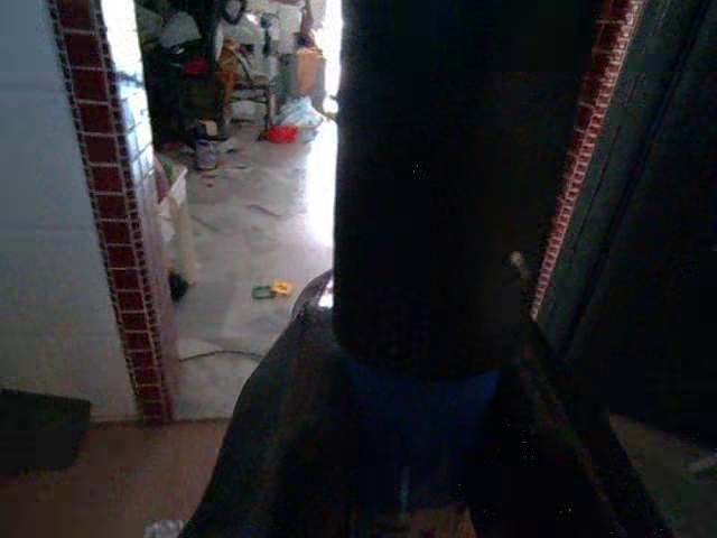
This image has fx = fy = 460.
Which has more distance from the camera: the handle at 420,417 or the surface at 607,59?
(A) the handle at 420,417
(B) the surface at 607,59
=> B
